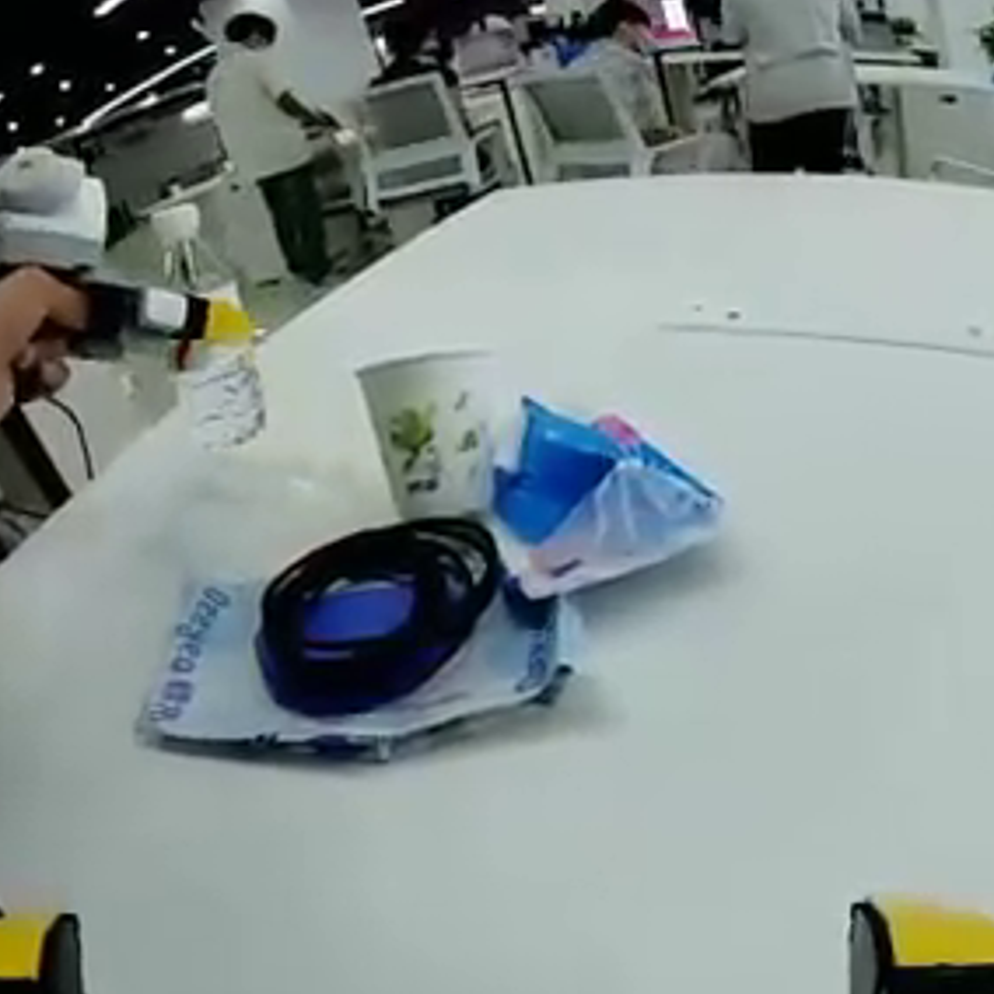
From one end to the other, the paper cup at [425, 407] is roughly 8 centimeters.
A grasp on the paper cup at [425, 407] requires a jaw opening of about 5 centimeters.
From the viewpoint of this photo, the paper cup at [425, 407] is 34 centimeters away.
